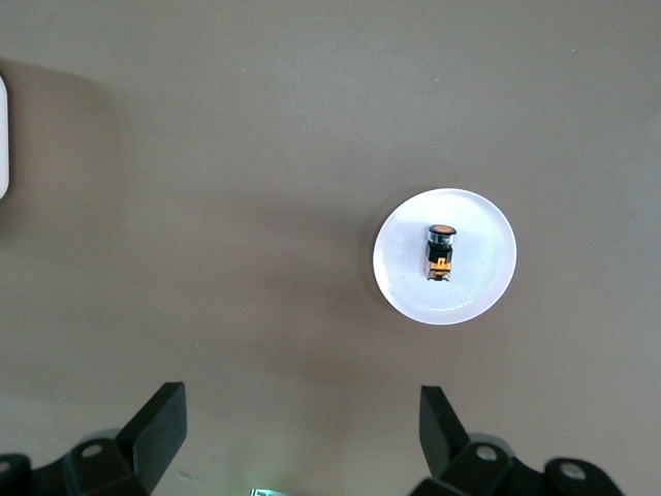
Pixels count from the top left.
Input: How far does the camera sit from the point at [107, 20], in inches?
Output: 19.4 inches or so.
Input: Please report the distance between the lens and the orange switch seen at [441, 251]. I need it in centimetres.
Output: Estimated at 50.3 centimetres.
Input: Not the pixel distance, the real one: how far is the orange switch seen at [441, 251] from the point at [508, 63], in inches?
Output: About 9.5 inches apart.
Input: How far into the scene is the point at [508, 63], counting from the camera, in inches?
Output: Close to 18.8 inches.
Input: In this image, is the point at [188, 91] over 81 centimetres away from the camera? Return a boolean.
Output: false
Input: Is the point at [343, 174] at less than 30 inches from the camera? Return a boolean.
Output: true
